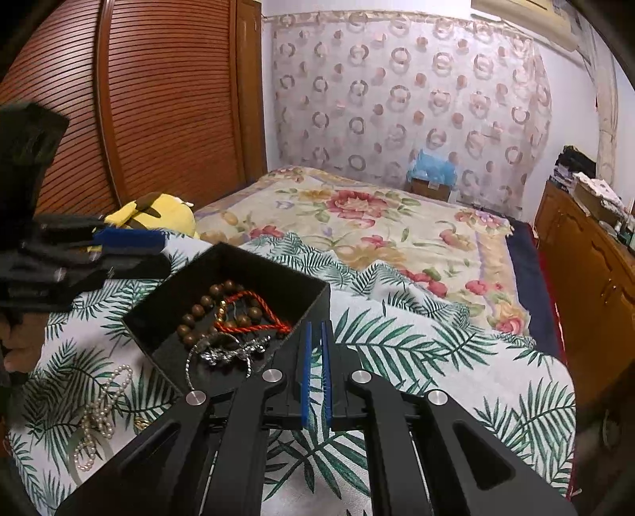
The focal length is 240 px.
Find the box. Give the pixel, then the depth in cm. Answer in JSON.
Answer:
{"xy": [254, 274], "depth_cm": 22.0}

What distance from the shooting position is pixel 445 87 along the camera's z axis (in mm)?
1220

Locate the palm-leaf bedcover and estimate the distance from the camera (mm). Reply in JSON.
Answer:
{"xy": [417, 357], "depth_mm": 187}

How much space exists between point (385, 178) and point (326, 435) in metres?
1.98

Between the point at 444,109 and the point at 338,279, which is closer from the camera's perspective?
the point at 338,279

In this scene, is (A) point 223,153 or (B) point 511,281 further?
(A) point 223,153

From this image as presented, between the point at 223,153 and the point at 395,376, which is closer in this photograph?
the point at 395,376

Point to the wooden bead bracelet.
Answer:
[203,314]

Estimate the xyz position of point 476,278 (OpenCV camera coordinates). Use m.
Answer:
(0.514, 0.034, 0.667)

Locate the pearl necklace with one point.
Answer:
(105, 401)

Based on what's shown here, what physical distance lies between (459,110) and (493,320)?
158.9cm

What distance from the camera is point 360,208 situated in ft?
3.41

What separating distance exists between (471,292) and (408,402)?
0.70m

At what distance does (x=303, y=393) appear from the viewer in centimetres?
7.5

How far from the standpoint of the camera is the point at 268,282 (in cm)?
21.3

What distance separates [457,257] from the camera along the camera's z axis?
29.93 inches

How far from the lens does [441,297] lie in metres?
0.60

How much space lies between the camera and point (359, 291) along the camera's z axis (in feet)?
1.93

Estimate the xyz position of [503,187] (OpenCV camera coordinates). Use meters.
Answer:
(1.426, -0.611, 1.386)

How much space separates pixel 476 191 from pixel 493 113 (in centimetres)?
64.7

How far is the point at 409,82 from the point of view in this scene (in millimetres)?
1310
